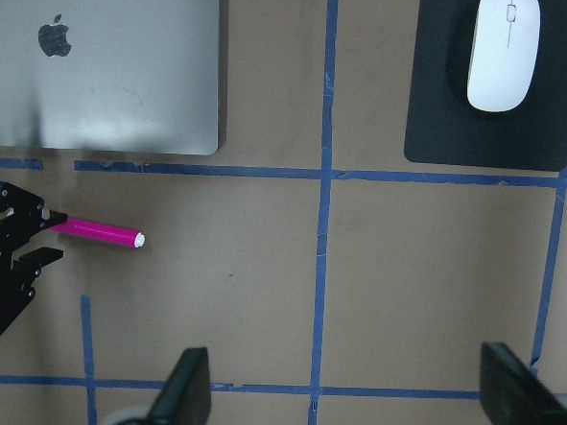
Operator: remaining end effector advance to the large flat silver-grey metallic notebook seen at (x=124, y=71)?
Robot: The large flat silver-grey metallic notebook seen at (x=124, y=71): 27.6 centimeters.
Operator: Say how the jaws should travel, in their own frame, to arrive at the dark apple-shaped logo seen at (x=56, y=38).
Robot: The TCP reaches the dark apple-shaped logo seen at (x=56, y=38) after a tool-frame translation of 24.8 centimeters left, 17.4 centimeters up and 27.3 centimeters forward.
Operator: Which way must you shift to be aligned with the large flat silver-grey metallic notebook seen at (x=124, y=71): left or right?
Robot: left
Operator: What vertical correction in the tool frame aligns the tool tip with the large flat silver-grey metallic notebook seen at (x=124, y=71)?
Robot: The TCP, moving up or down in the end effector's frame to center on the large flat silver-grey metallic notebook seen at (x=124, y=71), needs to go 14.4 centimeters up.
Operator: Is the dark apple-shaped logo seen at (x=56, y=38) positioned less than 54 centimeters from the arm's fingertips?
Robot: Yes.
